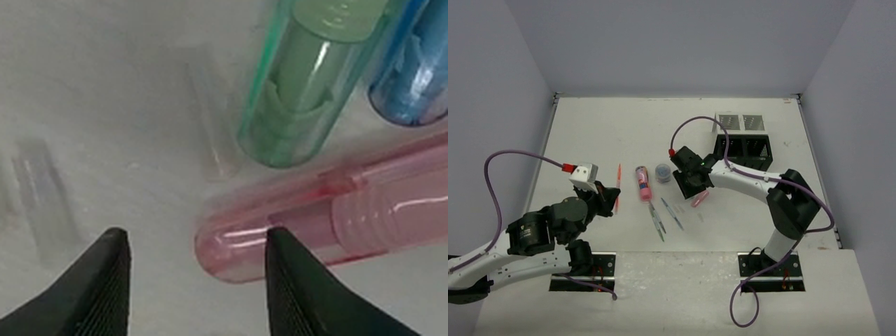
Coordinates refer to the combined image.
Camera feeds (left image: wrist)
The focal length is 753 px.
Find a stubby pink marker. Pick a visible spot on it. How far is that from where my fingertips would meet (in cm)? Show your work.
Where the fingertips would meet: pixel (197, 226), depth ≈ 14.9 cm
Stubby pink marker: pixel (370, 203), depth ≈ 18.2 cm
Forward = object depth - fingertip depth = 18.2 - 14.9 = 3.3 cm
Right of the fingertips ≈ 4.2 cm
Down from the fingertips ≈ -0.2 cm
Total distance = √(forward² + right² + down²) = √(3.3² + 4.2² + (-0.2)²) = 5.3 cm
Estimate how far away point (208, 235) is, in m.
0.194
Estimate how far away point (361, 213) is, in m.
0.183
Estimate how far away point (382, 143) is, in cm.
18.5
